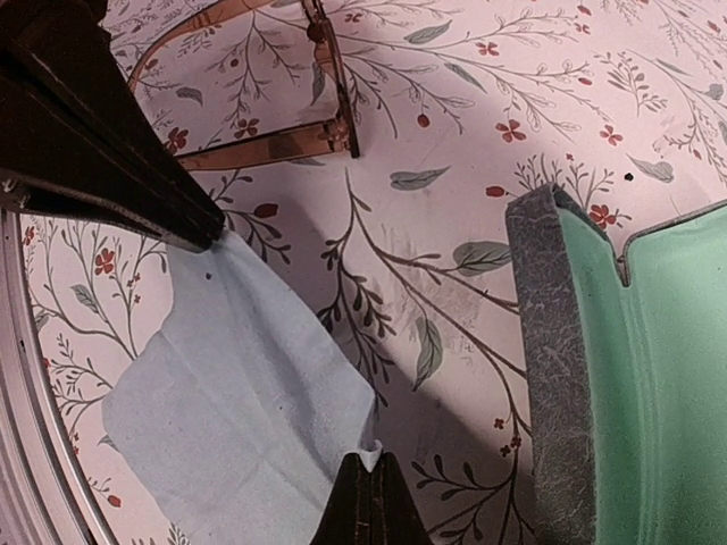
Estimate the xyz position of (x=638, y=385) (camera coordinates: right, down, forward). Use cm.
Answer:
(9.8, 4.1, 11.1)

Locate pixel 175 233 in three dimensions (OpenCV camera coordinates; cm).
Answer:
(-5.2, -1.0, 9.7)

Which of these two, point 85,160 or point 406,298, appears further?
point 406,298

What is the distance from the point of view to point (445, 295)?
0.145 meters

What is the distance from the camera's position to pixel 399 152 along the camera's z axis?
169mm

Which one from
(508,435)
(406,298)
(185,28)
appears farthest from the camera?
(185,28)

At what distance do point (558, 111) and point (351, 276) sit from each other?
13.1 cm

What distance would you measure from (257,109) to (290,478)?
0.177 m

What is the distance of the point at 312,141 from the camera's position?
0.482ft

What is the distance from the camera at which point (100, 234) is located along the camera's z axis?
0.589 feet

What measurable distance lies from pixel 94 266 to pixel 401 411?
0.171 meters

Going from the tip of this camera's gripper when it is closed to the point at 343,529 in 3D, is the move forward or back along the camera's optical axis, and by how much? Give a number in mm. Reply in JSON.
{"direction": "back", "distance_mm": 33}

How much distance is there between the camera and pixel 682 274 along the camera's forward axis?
118 millimetres

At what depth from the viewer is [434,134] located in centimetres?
17.0

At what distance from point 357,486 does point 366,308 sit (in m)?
0.079

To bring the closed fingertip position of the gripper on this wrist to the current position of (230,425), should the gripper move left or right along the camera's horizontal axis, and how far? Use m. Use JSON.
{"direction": "left", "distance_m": 0.054}

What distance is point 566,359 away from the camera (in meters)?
0.079

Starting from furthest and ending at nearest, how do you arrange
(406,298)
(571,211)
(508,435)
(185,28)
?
(185,28) → (406,298) → (508,435) → (571,211)

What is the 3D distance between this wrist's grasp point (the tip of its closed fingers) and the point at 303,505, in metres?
0.049

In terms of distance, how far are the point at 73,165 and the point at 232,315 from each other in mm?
75

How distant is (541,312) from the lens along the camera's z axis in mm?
87

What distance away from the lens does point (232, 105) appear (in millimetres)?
195

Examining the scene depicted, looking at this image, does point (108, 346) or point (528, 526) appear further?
point (108, 346)

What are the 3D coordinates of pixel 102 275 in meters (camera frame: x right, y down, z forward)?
(-0.137, 0.003, 0.170)

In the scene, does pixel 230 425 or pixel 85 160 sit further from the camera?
pixel 230 425

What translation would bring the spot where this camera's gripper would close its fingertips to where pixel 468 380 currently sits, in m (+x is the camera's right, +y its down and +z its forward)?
(0.036, -0.012, 0.040)

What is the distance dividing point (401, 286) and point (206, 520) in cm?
12.5
